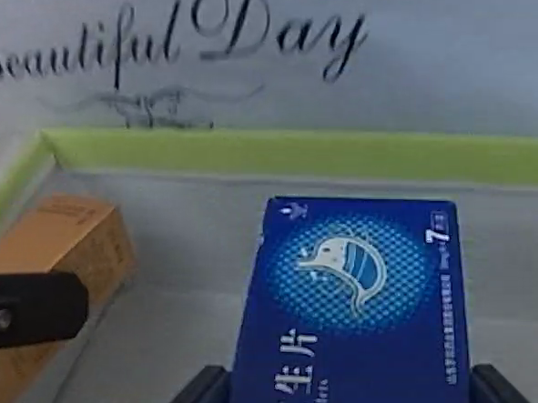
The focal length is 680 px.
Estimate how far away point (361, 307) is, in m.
0.144
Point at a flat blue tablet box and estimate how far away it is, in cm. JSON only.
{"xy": [359, 382], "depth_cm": 13.1}
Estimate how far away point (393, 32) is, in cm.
19.0
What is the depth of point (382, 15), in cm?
18.7
